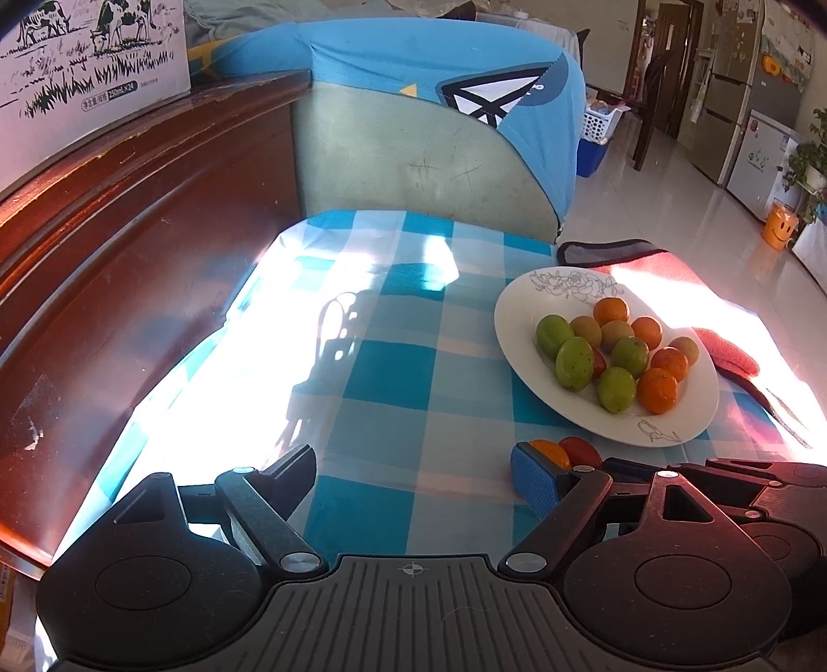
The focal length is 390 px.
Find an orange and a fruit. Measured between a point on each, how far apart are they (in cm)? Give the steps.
Orange: at (656, 386), depth ≈ 23.1 cm
Fruit: at (575, 357), depth ≈ 23.8 cm
Offset in the image plane ≈ 6.6 cm
Depth offset = 23.8 − 23.1 = 0.7 cm
Total distance = √(offset in the image plane² + depth offset²) = √(6.6² + 0.7²) = 6.6 cm
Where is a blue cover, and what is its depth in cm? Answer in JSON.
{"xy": [509, 78], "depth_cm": 29.6}
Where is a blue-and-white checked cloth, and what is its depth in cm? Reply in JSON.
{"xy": [357, 346], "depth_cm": 28.2}
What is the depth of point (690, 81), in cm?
259.1
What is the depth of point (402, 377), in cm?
26.3
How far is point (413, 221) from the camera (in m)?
0.413
